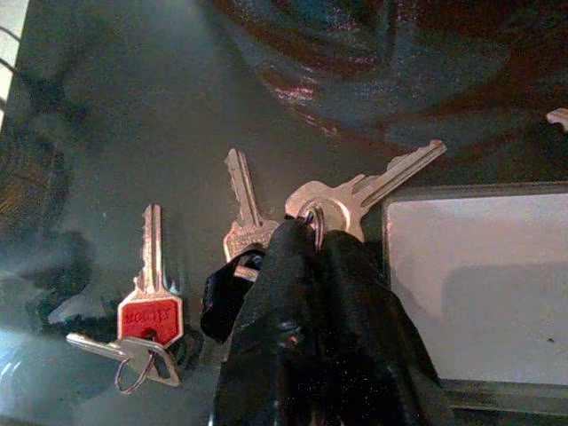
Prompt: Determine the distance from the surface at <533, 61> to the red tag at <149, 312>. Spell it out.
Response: Fifteen centimetres.

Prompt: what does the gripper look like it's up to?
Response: picking up keys

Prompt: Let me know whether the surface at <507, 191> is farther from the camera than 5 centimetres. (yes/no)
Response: Yes.

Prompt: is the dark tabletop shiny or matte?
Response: shiny, with reflections

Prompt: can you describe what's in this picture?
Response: a black gripper reaches for some metal keys on a dark glossy surface, with a red-headed key on the left and a pale rectangular object on the right.

